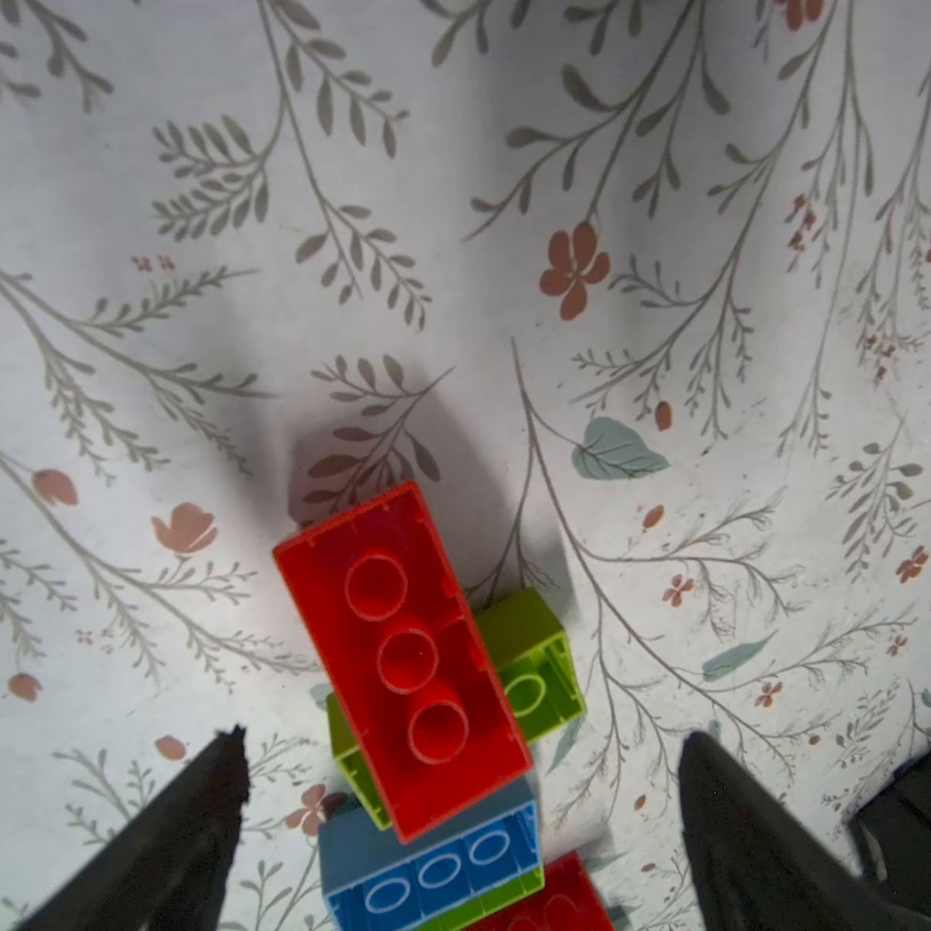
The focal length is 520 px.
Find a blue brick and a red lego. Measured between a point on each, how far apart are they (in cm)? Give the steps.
Blue brick: at (392, 884), depth ≈ 15.2 cm
Red lego: at (367, 570), depth ≈ 10.9 cm
Difference across the image ≈ 9.4 cm
Depth difference = 15.2 - 10.9 = 4.3 cm
Distance = √(difference across the image² + depth difference²) = √(9.4² + 4.3²) = 10.3 cm
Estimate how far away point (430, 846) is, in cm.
14.6
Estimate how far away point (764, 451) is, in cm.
16.5
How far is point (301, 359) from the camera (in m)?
0.11
